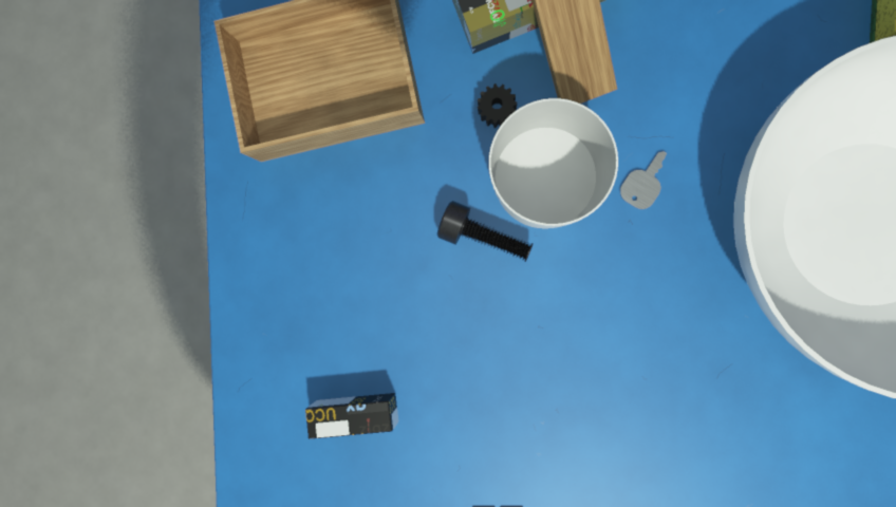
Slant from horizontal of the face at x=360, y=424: 0 degrees
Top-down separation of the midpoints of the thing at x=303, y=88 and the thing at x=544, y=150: 18.8 cm
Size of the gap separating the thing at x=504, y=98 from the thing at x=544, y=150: 1.0 cm
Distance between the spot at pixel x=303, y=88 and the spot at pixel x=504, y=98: 16.1 cm
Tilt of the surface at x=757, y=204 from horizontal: 37 degrees
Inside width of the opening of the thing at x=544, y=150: 8.2 cm
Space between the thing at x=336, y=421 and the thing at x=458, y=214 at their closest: 12.5 cm
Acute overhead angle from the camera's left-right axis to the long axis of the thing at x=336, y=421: 6 degrees
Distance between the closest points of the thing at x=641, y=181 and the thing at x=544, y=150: 1.8 cm
